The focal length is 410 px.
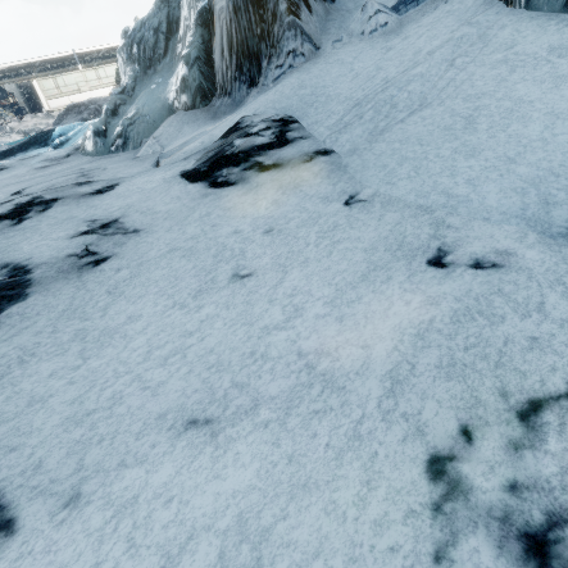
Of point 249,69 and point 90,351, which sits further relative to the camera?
point 249,69

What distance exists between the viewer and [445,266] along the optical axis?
7.19ft

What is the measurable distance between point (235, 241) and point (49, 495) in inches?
79.1

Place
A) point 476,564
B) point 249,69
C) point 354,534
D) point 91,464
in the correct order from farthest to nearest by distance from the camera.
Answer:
point 249,69
point 91,464
point 354,534
point 476,564

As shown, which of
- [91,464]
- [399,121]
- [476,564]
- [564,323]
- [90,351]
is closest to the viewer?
[476,564]

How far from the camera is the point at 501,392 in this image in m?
1.43

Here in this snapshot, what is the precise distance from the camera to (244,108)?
719cm

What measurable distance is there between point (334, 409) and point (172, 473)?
2.06 feet

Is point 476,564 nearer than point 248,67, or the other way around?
point 476,564

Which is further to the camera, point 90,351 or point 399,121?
point 399,121

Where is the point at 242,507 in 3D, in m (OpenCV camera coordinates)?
(-0.12, 0.71, 1.40)

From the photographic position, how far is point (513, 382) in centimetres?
144

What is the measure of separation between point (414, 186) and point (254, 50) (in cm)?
637

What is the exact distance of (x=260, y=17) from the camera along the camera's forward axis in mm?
7500

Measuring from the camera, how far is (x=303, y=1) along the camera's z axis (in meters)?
7.28

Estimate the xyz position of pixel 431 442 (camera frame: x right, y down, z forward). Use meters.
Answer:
(0.49, 0.52, 1.37)

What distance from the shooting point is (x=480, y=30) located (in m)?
4.43

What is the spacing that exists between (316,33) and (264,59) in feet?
3.76

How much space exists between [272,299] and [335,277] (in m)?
0.40

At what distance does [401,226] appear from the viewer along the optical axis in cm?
271

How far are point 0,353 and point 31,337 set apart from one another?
164 millimetres

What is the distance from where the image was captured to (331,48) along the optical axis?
6.85m

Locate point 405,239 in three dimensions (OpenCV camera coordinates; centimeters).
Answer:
(79, -29, 256)
